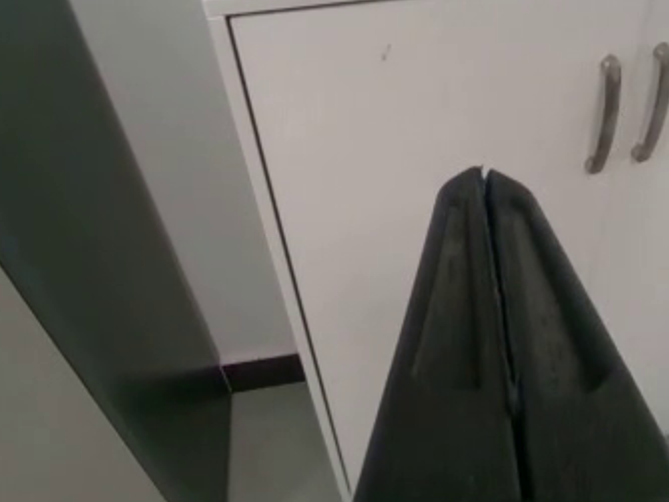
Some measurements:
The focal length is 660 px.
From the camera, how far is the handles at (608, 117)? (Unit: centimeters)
42.2 centimeters
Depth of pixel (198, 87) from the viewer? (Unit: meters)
0.732 meters
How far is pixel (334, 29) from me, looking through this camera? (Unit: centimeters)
37.9 centimeters
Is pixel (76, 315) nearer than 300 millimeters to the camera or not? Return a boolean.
False
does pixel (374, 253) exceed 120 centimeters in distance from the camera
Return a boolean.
False
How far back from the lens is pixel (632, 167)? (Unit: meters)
0.477 meters
